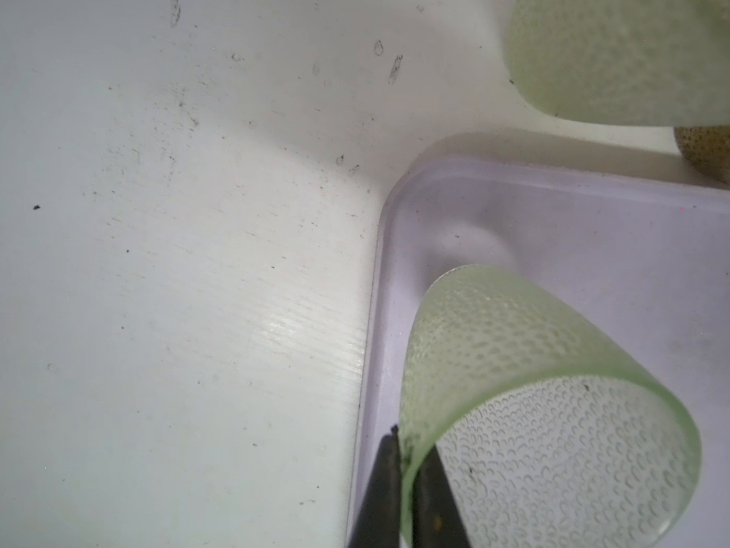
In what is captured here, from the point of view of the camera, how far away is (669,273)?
0.149m

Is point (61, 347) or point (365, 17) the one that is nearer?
point (365, 17)

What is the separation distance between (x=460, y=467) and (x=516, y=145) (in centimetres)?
12.2

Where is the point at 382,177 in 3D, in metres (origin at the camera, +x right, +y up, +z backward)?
(0.009, 0.042, -0.161)

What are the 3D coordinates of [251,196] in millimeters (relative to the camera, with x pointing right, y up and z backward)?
(-52, 35, -172)

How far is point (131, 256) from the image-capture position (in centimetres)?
19.0

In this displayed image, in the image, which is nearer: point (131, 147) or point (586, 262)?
point (586, 262)

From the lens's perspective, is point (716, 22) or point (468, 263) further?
point (468, 263)

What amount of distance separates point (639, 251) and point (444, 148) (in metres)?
0.100

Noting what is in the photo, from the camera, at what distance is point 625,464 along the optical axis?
0.317 feet

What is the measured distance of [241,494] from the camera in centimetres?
22.2

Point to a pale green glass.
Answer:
(529, 406)

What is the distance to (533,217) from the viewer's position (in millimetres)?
152

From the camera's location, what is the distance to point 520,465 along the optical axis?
0.120 metres

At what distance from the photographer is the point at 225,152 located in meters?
0.169

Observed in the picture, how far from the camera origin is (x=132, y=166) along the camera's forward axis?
17.7 cm

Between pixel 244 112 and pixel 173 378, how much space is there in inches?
5.35
